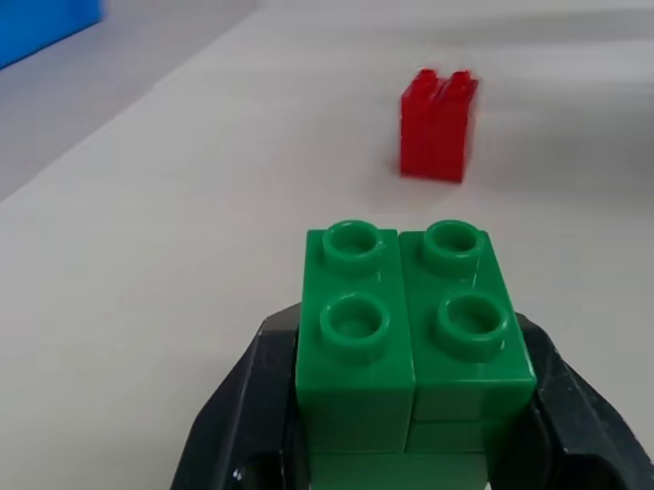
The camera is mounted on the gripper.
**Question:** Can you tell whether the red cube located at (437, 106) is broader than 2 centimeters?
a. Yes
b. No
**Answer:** a

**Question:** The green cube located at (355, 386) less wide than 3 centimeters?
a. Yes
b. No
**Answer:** a

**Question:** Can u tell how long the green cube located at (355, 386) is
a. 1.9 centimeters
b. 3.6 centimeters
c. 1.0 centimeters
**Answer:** b

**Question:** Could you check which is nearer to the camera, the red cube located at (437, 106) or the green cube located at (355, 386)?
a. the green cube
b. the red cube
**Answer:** a

